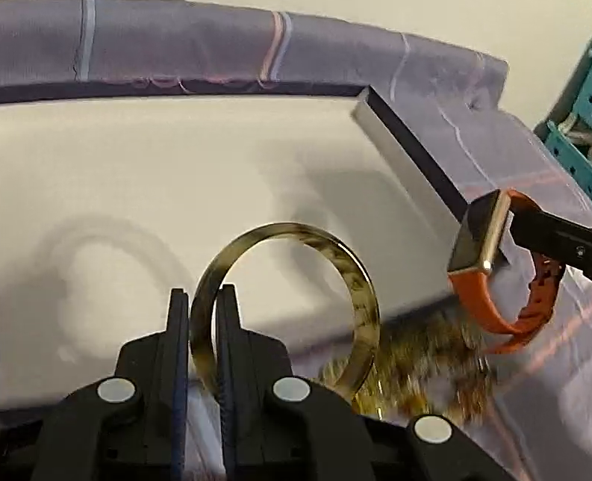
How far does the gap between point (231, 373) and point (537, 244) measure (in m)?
0.177

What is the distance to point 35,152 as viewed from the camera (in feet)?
0.753

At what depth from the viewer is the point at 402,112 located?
0.424 meters

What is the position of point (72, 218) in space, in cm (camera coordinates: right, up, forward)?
(-11.5, 1.0, 21.6)

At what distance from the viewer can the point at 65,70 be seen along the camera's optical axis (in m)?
0.298

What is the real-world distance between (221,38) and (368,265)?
0.221 meters

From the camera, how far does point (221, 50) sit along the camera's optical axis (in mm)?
359

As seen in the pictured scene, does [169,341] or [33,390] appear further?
[33,390]

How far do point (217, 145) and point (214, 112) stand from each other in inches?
1.13

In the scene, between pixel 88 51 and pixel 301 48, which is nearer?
pixel 88 51

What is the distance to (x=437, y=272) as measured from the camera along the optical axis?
12.00 inches

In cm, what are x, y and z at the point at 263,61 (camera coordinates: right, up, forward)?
(-2.6, 16.0, 38.9)

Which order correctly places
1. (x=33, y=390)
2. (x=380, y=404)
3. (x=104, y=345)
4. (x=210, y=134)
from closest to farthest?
(x=33, y=390) < (x=104, y=345) < (x=380, y=404) < (x=210, y=134)

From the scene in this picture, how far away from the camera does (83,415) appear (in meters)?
0.063

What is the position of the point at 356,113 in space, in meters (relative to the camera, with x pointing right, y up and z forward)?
(0.054, 0.107, 0.382)

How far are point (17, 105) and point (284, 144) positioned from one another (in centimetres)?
18.3

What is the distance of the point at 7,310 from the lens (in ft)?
0.569

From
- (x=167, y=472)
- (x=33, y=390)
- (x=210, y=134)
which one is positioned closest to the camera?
(x=167, y=472)

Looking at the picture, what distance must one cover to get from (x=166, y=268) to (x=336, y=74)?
305mm

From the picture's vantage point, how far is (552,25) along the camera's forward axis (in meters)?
0.621

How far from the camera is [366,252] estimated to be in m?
0.288

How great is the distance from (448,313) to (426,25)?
0.369m
